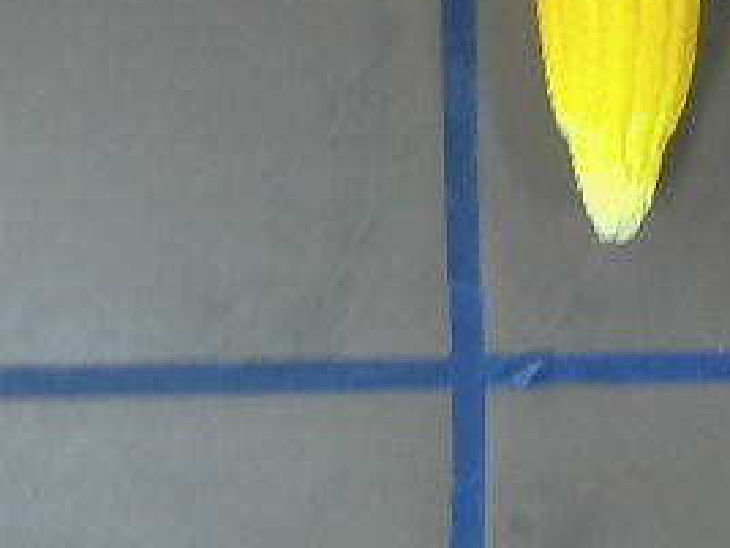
(1) Work out how far the point at <347, 429> is from the camera's viewpoint. I need it in cm. Tell me briefly.
Solution: I'd estimate 38.4 cm.
(2) Estimate how far from the lens the point at <25, 260> is. I need it in cm. Tell me briefly.
Solution: Its depth is about 38.5 cm.
(3) What is the distance between the camera and the point at <88, 407>? I need it in cm. Tell me briefly.
Solution: It's roughly 39.1 cm from the lens.
(4) The point at <633, 151> or the point at <216, 344>: which one is nearer the camera? Tell me briefly.
Solution: Going with the point at <633, 151>.
(5) The point at <371, 148> — depth? I need it in cm. Tell me briefly.
Solution: About 36.8 cm.
(6) In three-dimensional space, how far apart are the point at <216, 344> and the point at <88, 407>? I need it in cm. Tell me briefly.
Solution: Somewhere around 4.3 cm.
(7) I'd like the distance from the camera to the point at <129, 303>. I need it in cm. Tell me briefly.
Solution: Somewhere near 38.4 cm.
(8) The point at <347, 429> to the point at <25, 260>, how far? I need it in cm. Tell me briefly.
Solution: About 10.4 cm.
